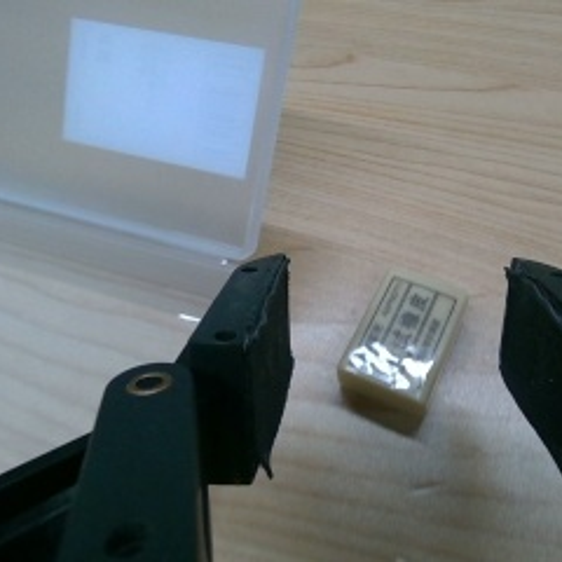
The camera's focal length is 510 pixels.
**If this photo were rotated a quarter turn anticlockwise, which part would the eraser end up in, top or bottom?**
top

**If this photo were printed across a two-page spread, which page would the eraser be on, right or left?**
right

